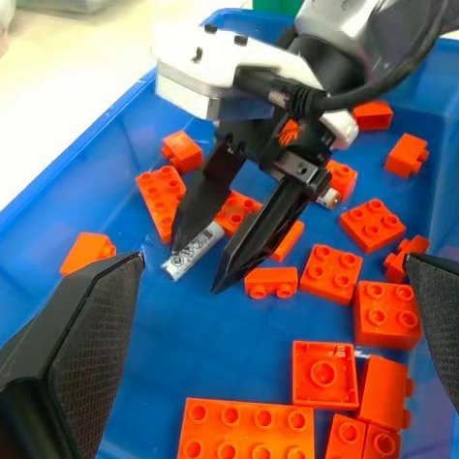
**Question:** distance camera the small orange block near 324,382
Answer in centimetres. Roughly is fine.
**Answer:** roughly 18 cm

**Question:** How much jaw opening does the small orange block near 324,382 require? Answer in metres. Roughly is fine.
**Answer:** roughly 0.03 m

